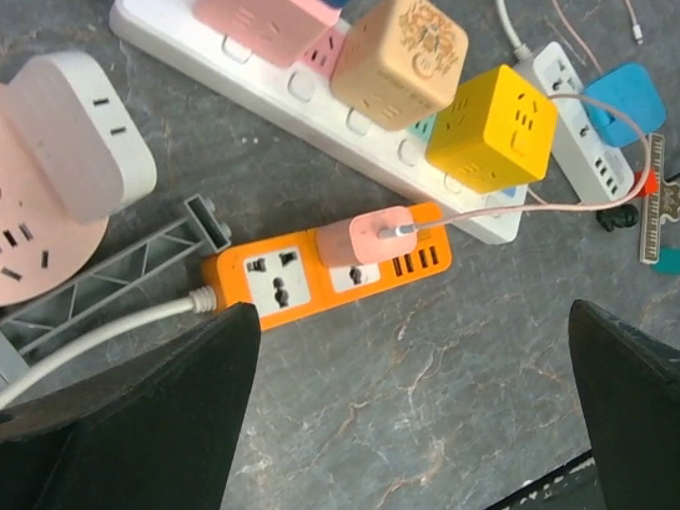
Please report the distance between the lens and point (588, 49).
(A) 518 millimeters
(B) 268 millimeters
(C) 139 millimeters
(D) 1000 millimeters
A
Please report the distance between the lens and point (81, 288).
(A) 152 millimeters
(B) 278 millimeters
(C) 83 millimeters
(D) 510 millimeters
B
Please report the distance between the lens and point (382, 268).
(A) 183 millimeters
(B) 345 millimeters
B
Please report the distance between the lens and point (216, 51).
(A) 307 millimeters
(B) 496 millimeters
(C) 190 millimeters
A
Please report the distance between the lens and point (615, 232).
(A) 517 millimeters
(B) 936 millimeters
A
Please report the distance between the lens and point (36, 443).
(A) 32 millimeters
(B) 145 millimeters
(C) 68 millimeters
C
